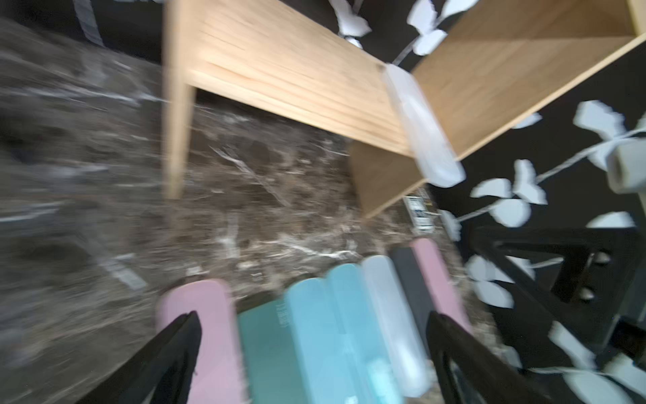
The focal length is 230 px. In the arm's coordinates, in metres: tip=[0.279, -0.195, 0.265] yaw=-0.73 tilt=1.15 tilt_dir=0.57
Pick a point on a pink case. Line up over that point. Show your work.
Pink case: at (205, 296)
Spot straight below the gripper: (210, 350)
Offset right in the image ≈ -0.022 m
Offset up in the image ≈ 0.053 m
Image right, in the arm's axes = (cos(yaw), sin(yaw)) = (cos(-0.73), sin(-0.73)) = (0.745, -0.667)
Image up, in the arm's axes = (-sin(yaw), cos(yaw)) = (0.667, 0.745)
Move = offset right × image right + offset up × image up = -0.022 × (0.745, -0.667) + 0.053 × (0.667, 0.745) = (0.019, 0.054) m
Goal = tip + move = (0.279, -0.195) + (0.019, 0.054) = (0.298, -0.141) m
Length of the move = √(0.019² + 0.054²) = 0.057 m
Lined up already (within 0.02 m)? 0.057 ≥ 0.02, so no
